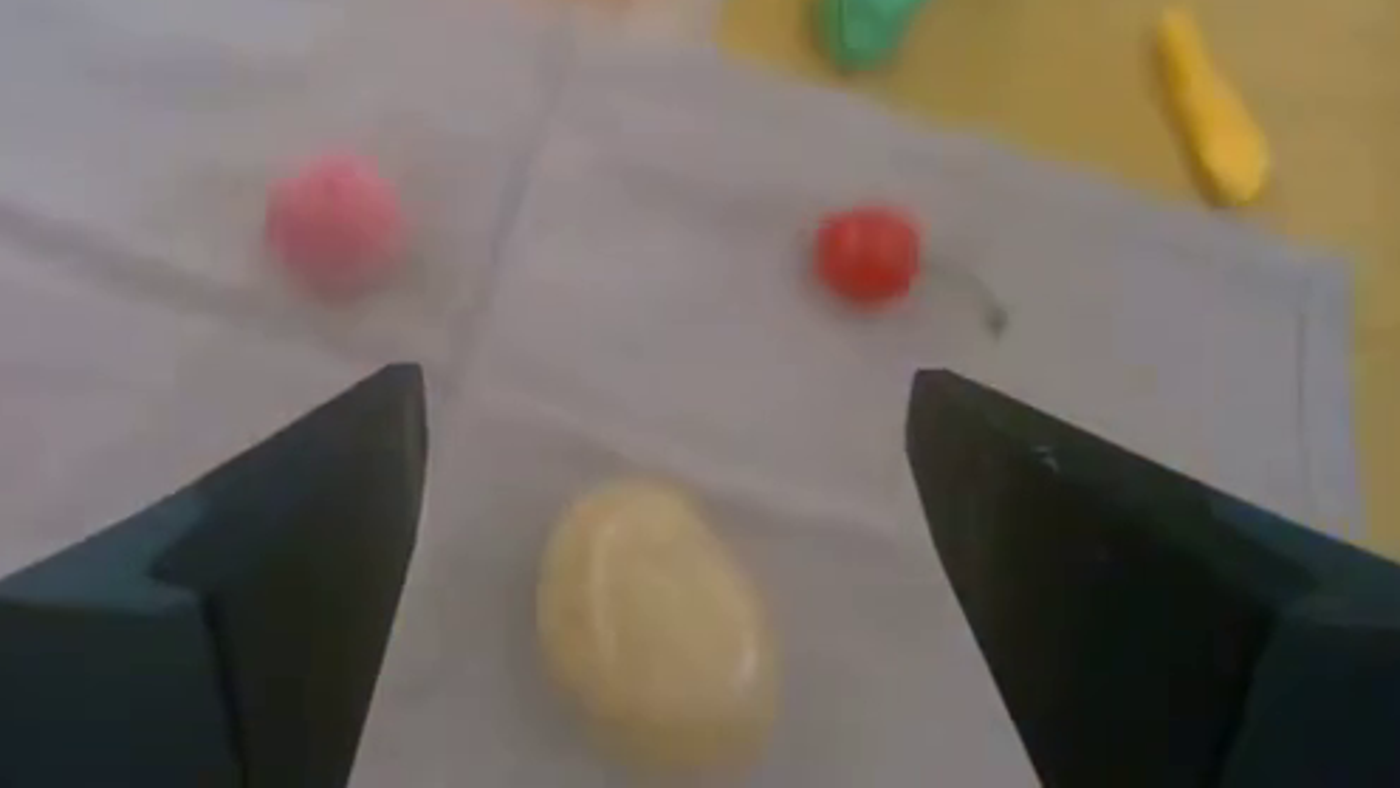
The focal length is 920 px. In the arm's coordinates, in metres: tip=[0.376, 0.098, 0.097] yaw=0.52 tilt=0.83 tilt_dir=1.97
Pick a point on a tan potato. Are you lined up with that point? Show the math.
Tan potato: at (650, 617)
Where the gripper would land if it went straight down: (576, 548)
Offset right in the picture ≈ 0.012 m
Offset up in the picture ≈ -0.014 m
Picture right, in the arm's axes = (cos(yaw), sin(yaw)) = (cos(0.52), sin(0.52)) = (0.868, 0.497)
Picture up, in the arm's axes = (-sin(yaw), cos(yaw)) = (-0.497, 0.868)
Move = offset right * picture right + offset up * picture up = 0.012 * (0.868, 0.497) + (-0.014) * (-0.497, 0.868) = (0.017, -0.006) m
Target = tip + move = (0.376, 0.098) + (0.017, -0.006) = (0.393, 0.092) m
Length of the move = sqrt(0.017^2 + (-0.006)^2) = 0.018 m
Lined up (within 0.02 m)? 0.018 < 0.02, so yes
